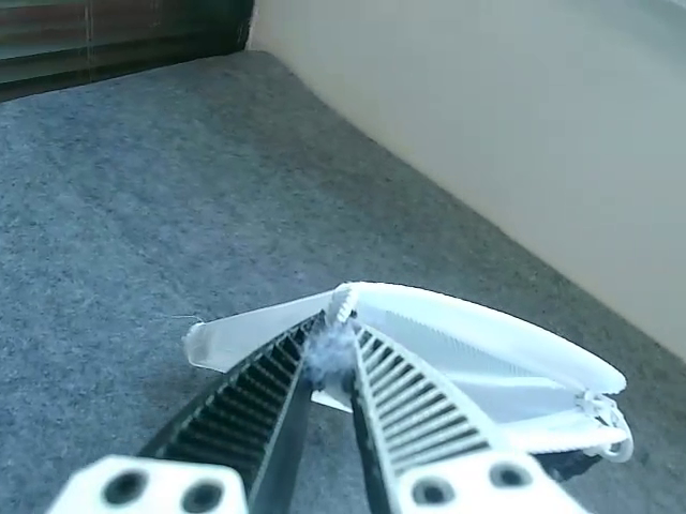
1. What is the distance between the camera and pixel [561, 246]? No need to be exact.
462 millimetres
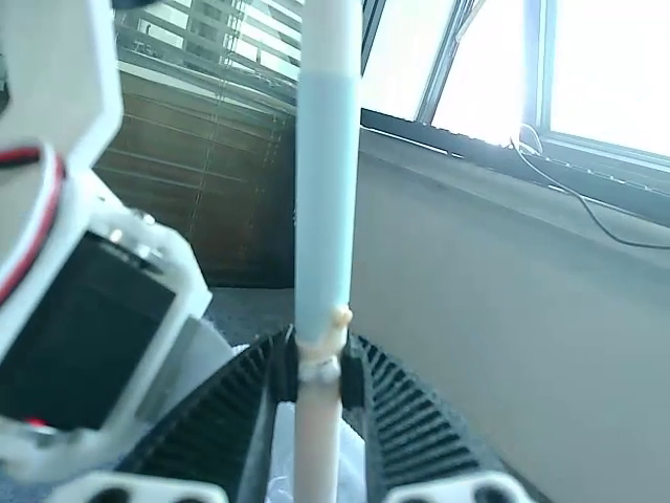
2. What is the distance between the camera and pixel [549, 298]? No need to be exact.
448 millimetres
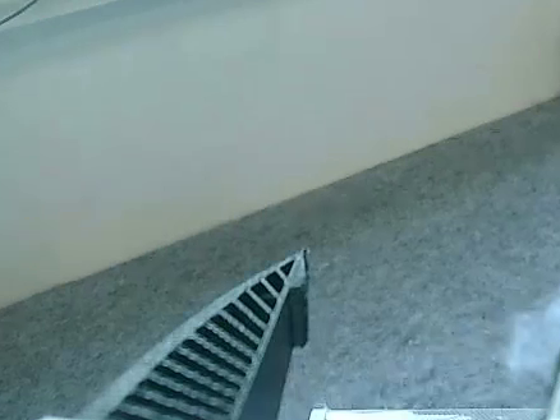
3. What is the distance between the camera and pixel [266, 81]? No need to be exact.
537 millimetres
